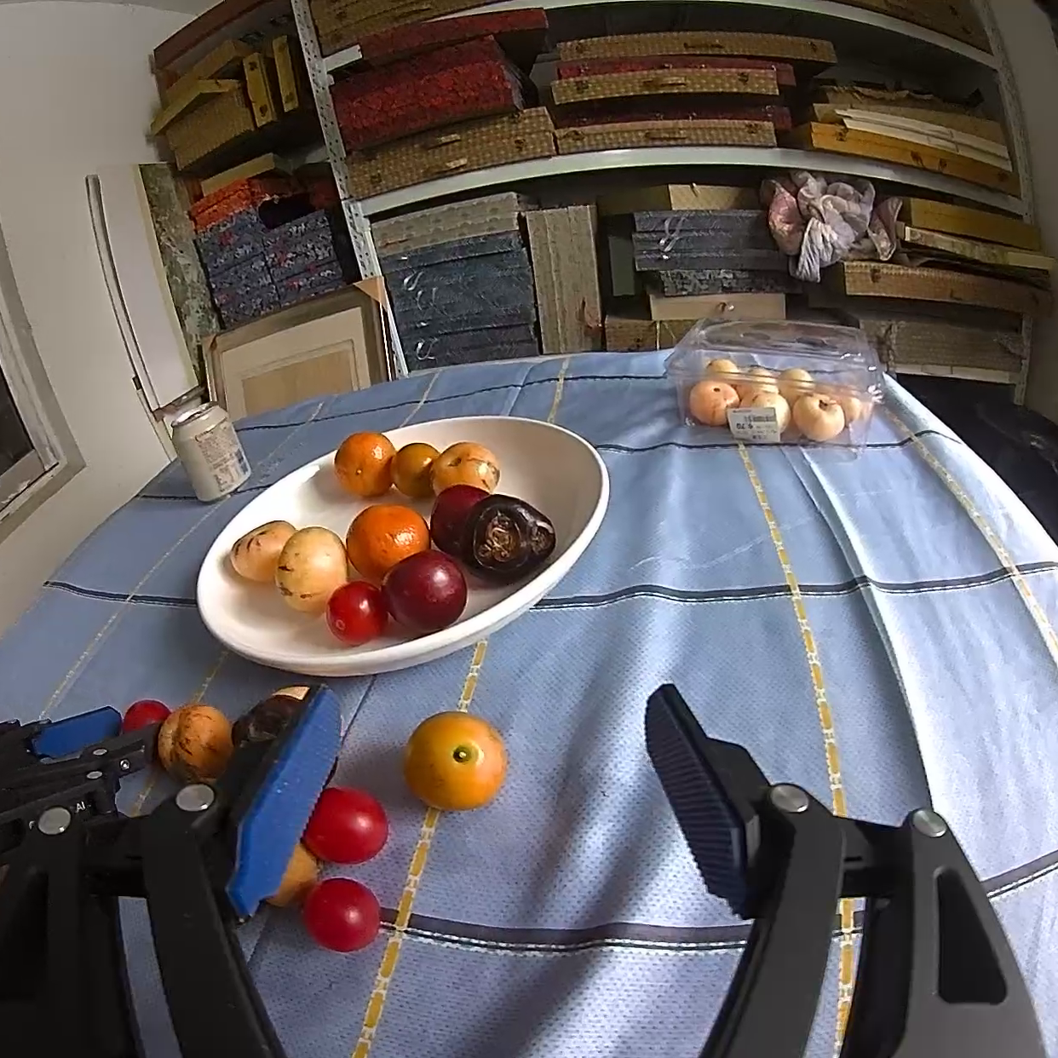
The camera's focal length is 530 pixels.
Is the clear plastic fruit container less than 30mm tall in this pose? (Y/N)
N
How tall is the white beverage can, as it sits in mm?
83mm
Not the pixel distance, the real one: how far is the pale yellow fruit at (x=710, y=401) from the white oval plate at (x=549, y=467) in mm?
156mm
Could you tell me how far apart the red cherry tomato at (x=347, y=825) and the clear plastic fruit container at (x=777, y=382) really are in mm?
422mm
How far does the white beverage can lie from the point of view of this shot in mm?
441mm
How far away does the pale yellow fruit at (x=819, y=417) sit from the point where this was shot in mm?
329mm
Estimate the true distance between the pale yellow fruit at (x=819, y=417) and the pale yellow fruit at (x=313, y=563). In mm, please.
363mm
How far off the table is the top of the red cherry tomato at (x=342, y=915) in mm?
23mm
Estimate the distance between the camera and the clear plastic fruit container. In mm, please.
364mm
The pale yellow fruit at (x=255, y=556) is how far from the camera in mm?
296mm
